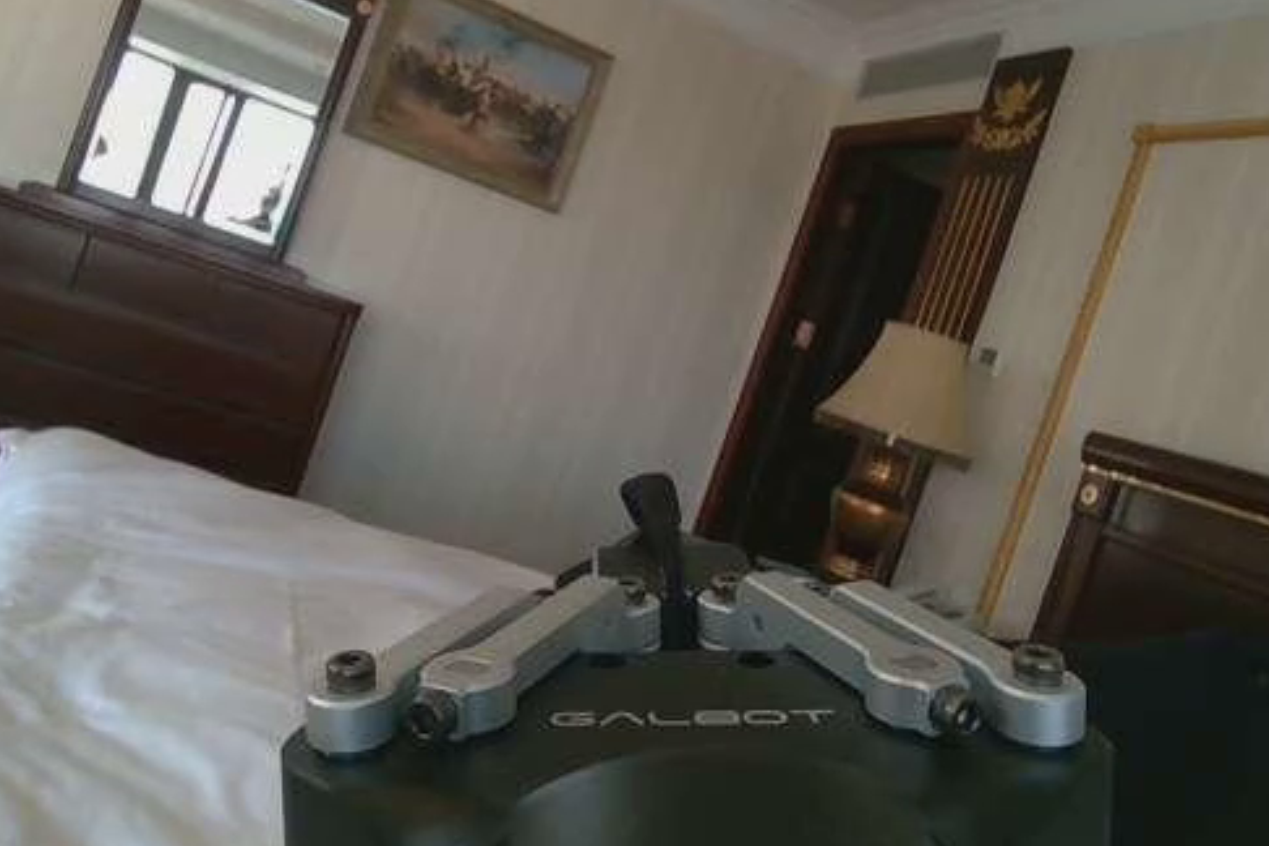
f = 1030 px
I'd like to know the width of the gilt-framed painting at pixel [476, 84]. 0.81 m.
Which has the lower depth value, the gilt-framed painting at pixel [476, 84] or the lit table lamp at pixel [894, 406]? The lit table lamp.
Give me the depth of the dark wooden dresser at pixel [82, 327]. 2.78 m.
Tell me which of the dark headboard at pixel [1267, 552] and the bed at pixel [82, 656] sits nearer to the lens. The bed.
